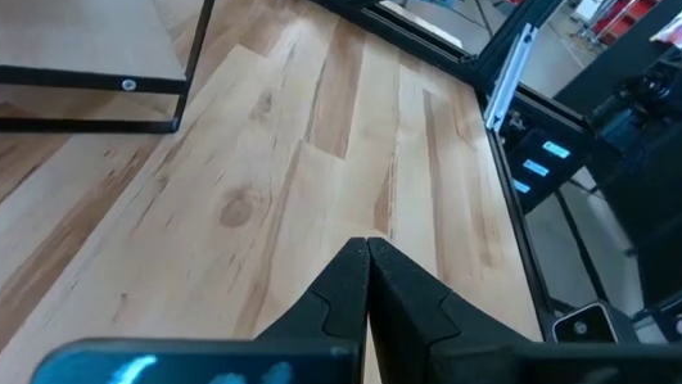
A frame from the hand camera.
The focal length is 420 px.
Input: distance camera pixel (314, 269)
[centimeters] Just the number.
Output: 26.7
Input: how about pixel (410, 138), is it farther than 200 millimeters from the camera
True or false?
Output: true
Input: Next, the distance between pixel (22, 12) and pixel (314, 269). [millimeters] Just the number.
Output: 230
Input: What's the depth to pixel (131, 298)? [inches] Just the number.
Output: 8.0
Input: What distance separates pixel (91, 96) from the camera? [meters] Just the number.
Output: 0.276
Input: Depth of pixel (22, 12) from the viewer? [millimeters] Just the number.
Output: 234
